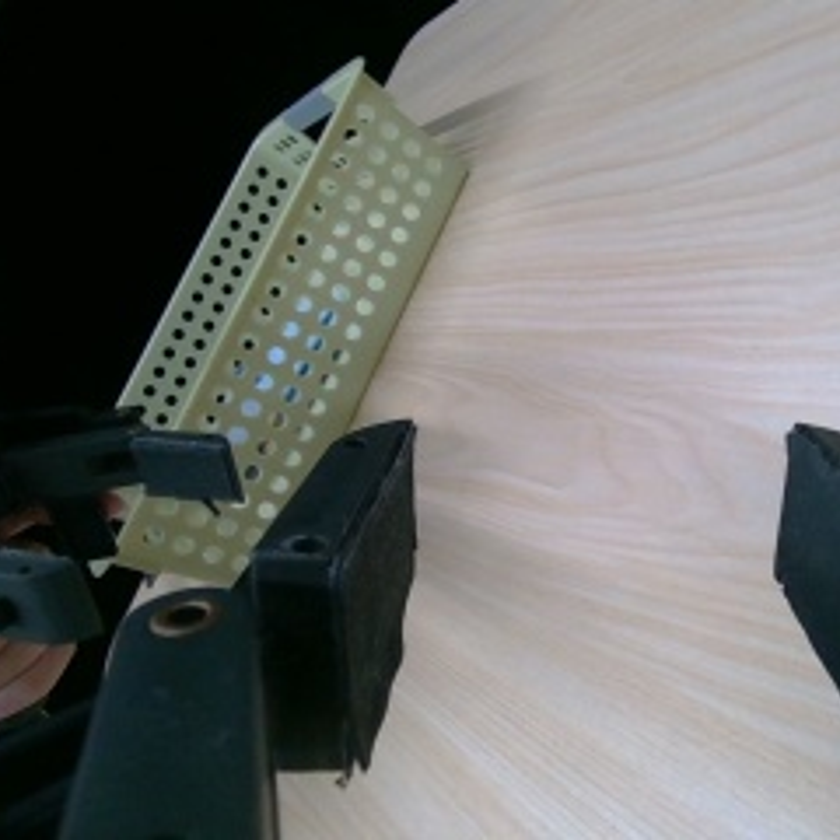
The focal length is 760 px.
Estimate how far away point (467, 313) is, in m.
0.368
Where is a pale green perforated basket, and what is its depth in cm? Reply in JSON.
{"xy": [260, 358], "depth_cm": 38.3}
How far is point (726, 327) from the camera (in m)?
0.231
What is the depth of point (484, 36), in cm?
53.2
